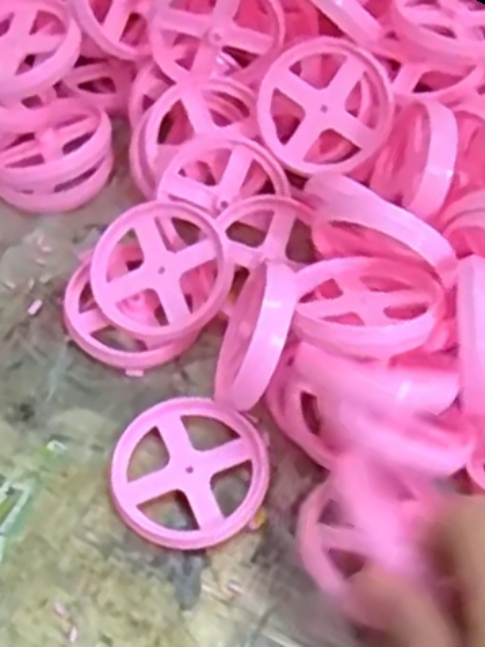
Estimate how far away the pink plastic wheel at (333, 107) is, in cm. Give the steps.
Opposite edges: (324, 37), (324, 173)
Real span ≈ 6.5 cm
Apparent span = 173 - 37 = 136 px
Focal length ≈ 920 px
Depth = focal length × real span / apparent span = 920 × 6.5 / 136 = 44.0 cm
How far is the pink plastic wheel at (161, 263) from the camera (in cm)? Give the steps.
Opposite edges: (89, 271), (233, 271)
Real span ≈ 6.5 cm
Apparent span = 233 - 89 = 144 px
Depth = focal length × real span / apparent span = 920 × 6.5 / 144 = 41.5 cm
